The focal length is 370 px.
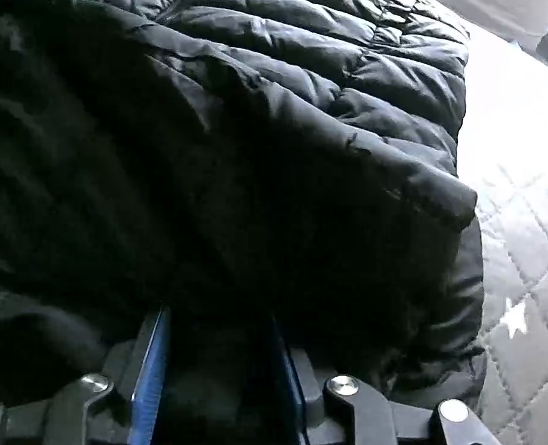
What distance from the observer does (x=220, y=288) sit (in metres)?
0.124

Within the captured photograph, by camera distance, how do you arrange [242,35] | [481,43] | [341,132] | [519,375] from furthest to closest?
1. [481,43]
2. [242,35]
3. [519,375]
4. [341,132]

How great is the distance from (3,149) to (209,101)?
8.6cm

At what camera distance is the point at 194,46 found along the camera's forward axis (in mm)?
130

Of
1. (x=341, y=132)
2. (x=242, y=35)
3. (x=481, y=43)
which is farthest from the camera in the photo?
(x=481, y=43)

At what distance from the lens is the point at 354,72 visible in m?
0.206

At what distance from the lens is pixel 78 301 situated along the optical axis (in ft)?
0.399

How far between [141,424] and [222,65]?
11.7cm

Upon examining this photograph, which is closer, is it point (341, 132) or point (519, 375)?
point (341, 132)

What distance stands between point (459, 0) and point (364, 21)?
151.6 cm

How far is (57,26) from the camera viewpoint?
0.125 metres

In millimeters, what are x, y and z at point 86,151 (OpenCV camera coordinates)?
(-67, -26, 122)

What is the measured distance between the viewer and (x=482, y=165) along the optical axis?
236 millimetres

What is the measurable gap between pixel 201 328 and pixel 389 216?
73 millimetres

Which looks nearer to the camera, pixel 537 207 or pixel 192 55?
pixel 192 55

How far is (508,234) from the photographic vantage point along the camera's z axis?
20.5 cm

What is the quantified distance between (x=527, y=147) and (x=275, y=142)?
0.263 metres

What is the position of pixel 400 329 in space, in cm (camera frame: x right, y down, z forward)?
(4.5, 3.7, 12.0)

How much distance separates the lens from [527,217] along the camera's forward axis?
0.216 m

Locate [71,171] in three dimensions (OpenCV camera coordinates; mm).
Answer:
(-73, -19, 121)

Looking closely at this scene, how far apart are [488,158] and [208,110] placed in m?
0.217

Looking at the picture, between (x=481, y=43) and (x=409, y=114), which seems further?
(x=481, y=43)

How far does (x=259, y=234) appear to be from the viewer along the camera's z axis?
0.401 ft
